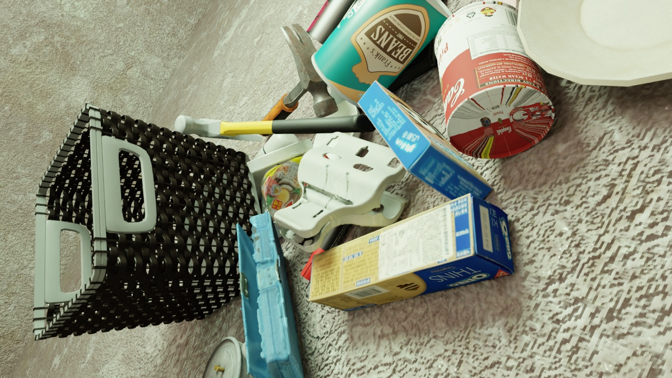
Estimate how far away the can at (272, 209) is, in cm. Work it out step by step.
Edge pixels: (276, 198), (279, 238)
Real span ~ 6.1 cm
Span in the image = sqrt((279 - 276)**2 + (238 - 198)**2) = 40 px
Focal length ~ 480 px
Distance from the camera = focal length * real span / span in the image = 480 * 6.1 / 40 = 73.2 cm
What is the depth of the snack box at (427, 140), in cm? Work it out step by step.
Edge pixels: (370, 86), (483, 198)
Real span ~ 15.7 cm
Span in the image = sqrt((483 - 370)**2 + (198 - 86)**2) = 159 px
Distance from the camera = focal length * real span / span in the image = 480 * 15.7 / 159 = 47.4 cm
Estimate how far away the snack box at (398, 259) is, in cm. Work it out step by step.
Edge pixels: (310, 277), (509, 230)
Real span ~ 19.0 cm
Span in the image = sqrt((509 - 310)**2 + (277 - 230)**2) = 204 px
Distance from the camera = focal length * real span / span in the image = 480 * 19.0 / 204 = 44.7 cm
